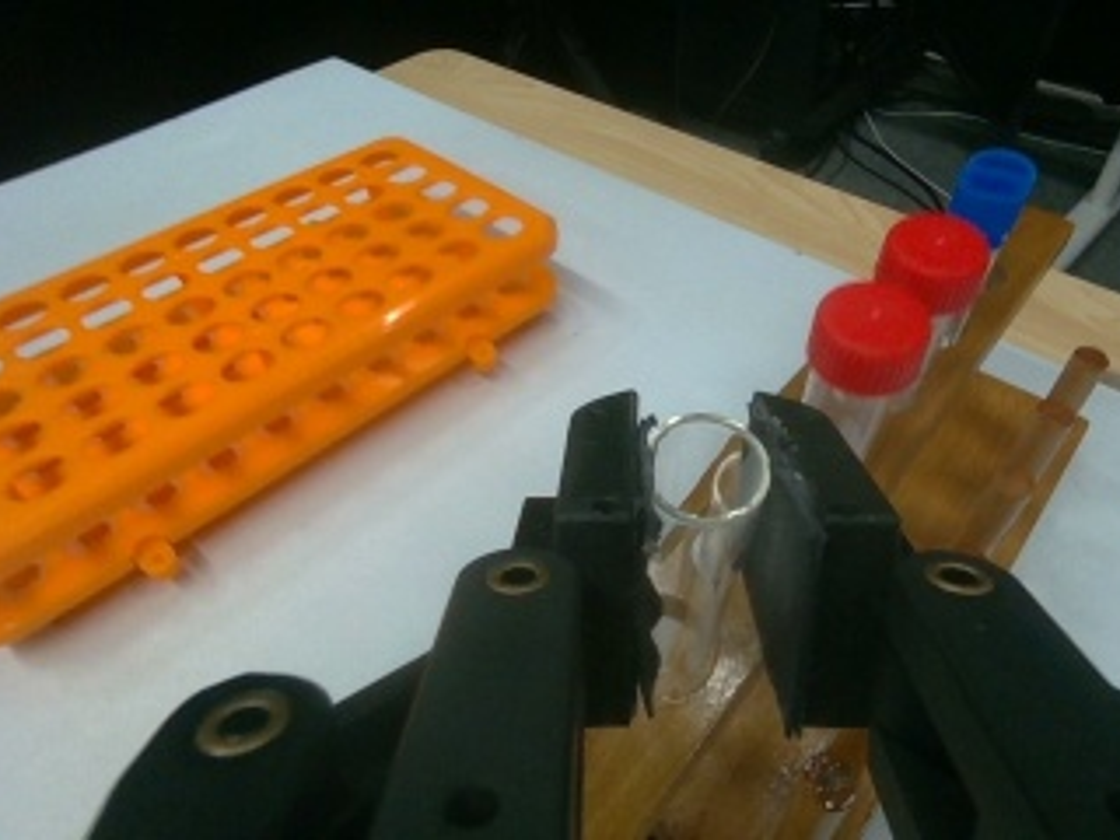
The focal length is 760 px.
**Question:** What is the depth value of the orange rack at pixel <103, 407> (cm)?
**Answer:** 25

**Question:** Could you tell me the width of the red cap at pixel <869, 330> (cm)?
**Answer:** 2

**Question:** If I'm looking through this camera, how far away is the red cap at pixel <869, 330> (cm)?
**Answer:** 13

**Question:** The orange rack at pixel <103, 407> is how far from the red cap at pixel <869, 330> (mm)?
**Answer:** 247

